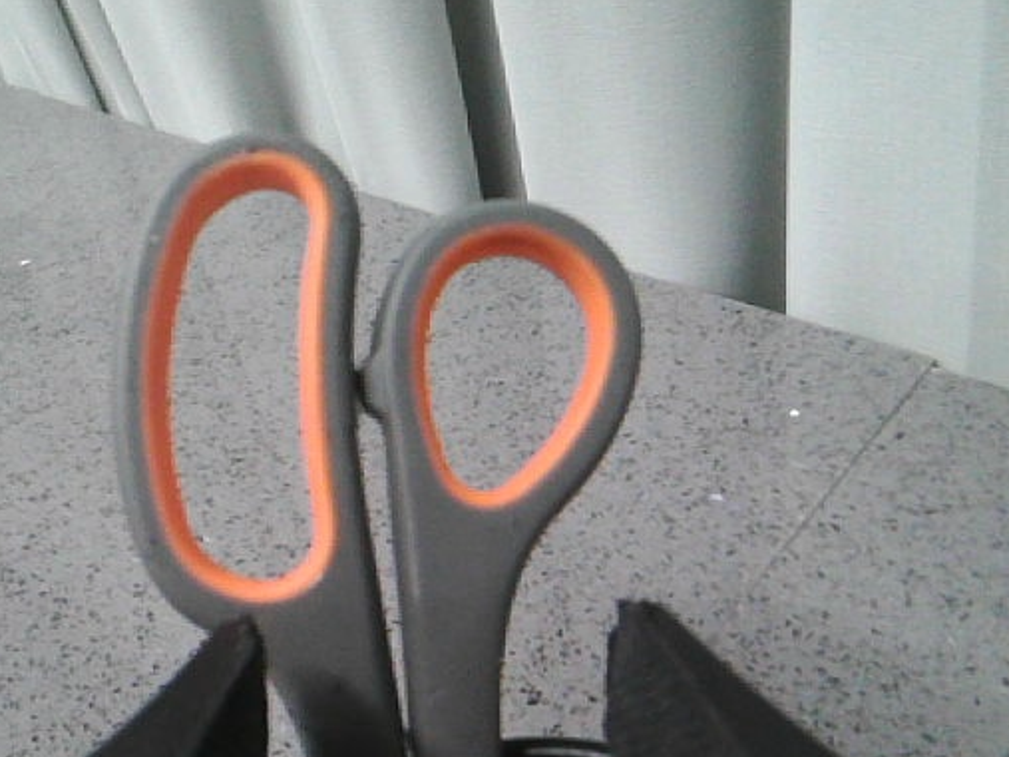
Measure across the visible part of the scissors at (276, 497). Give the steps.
Physical span ≈ 5.7 cm
Edges: (121, 452), (520, 568)
Span in pixels = √((520 - 121)² + (568 - 452)²) = 416 px
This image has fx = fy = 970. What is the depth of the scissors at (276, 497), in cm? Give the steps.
Distance from the camera = focal length · physical span / span in pixels = 970 · 5.7 / 416 = 13.3 cm
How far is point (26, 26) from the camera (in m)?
0.681
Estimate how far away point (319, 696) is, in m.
0.130
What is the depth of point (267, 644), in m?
0.131
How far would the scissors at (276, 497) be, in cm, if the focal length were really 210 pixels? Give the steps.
Distance from the camera = focal length · physical span / span in pixels = 210 · 5.7 / 416 = 2.9 cm
